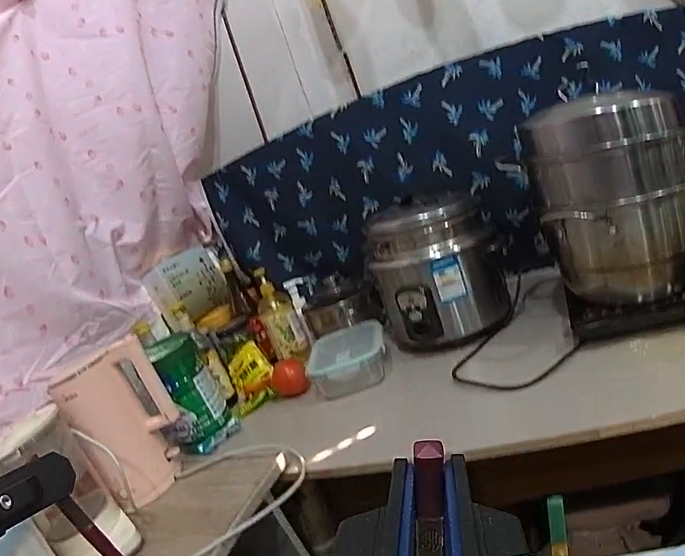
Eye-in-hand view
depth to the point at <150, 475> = 70.9 centimetres
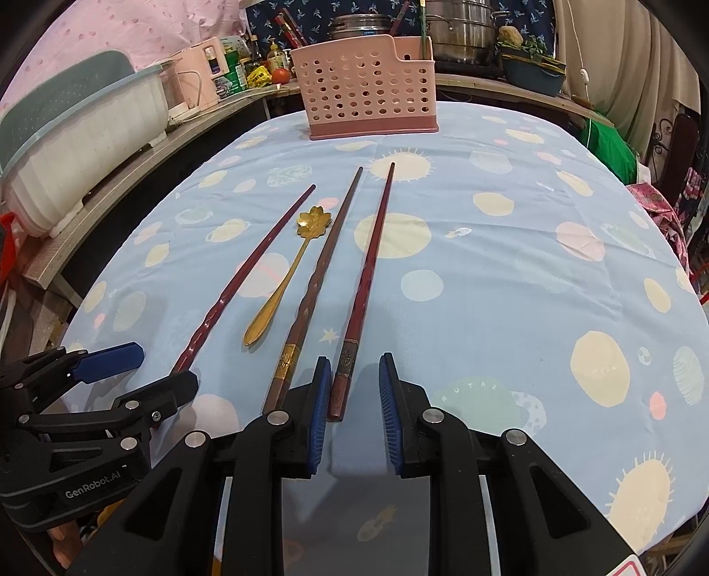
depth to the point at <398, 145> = 28.5 centimetres
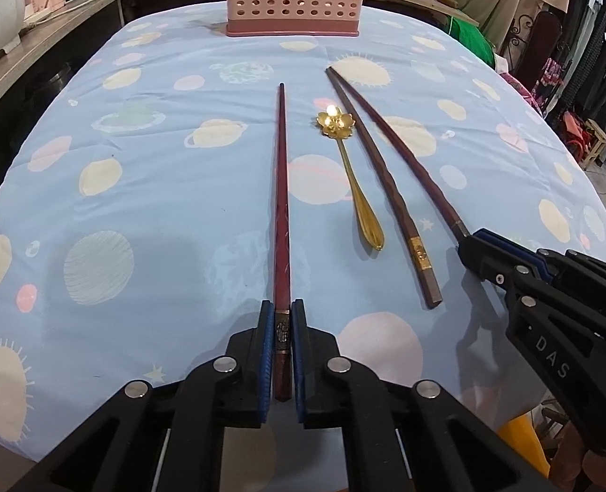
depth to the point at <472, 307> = 14.3 centimetres
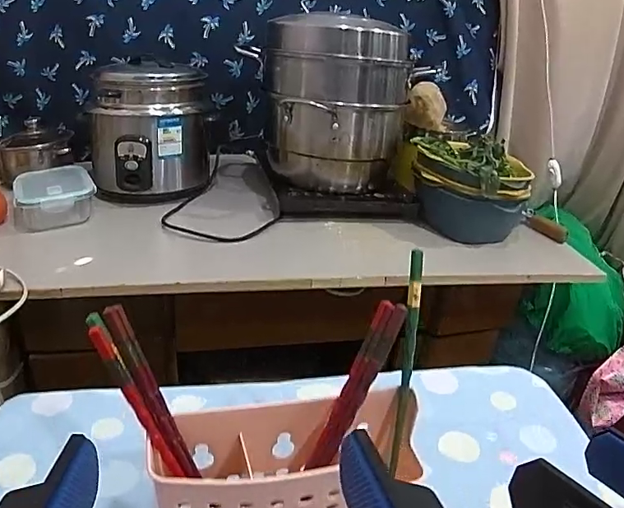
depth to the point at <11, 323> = 77.1 centimetres
